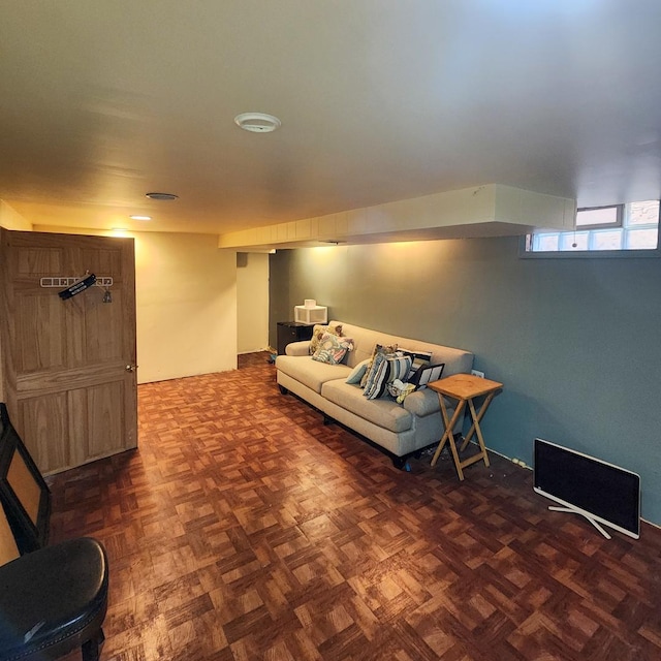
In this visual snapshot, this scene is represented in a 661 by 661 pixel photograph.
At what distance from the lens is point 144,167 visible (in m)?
1.91

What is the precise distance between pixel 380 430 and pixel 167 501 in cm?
172

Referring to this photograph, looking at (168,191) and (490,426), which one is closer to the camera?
(168,191)

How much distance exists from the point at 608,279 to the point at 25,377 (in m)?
4.25

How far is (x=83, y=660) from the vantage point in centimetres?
161

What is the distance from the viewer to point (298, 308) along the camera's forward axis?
19.2ft

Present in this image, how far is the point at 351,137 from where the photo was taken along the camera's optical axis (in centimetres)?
143

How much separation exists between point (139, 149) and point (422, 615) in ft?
8.14

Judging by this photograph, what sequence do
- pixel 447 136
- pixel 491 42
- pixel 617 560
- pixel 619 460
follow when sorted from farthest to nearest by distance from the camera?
1. pixel 619 460
2. pixel 617 560
3. pixel 447 136
4. pixel 491 42

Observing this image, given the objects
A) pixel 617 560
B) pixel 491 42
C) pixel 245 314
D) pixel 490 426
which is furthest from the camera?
pixel 245 314

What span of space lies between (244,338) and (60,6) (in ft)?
22.2

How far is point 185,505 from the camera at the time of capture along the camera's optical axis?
2711 mm

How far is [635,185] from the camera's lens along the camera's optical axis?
2.09 m

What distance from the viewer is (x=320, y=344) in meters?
4.95

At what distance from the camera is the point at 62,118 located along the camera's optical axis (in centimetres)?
129

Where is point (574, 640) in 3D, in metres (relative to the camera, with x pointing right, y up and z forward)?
(1.12, -1.42, 1.78)

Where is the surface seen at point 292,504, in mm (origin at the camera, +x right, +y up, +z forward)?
(-266, -1228, 2752)

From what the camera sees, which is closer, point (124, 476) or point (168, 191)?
point (168, 191)

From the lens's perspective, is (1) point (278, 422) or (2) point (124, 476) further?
(1) point (278, 422)

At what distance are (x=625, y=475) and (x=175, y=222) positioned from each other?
450cm

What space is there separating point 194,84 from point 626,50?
39.5 inches

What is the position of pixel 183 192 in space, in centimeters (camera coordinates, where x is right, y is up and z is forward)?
(-95, 89, 252)

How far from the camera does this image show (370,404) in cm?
344
